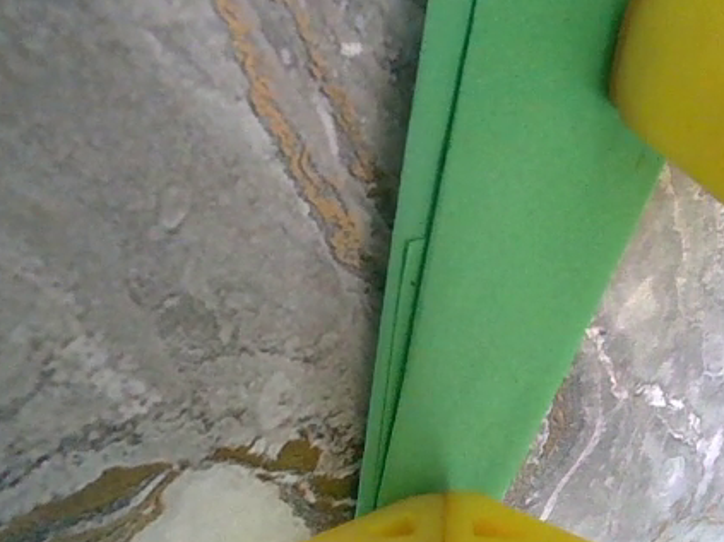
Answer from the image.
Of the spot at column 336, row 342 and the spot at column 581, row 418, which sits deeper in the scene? the spot at column 581, row 418
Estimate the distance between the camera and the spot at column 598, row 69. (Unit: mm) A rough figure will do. 77 mm
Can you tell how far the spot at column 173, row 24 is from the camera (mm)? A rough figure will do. 56 mm
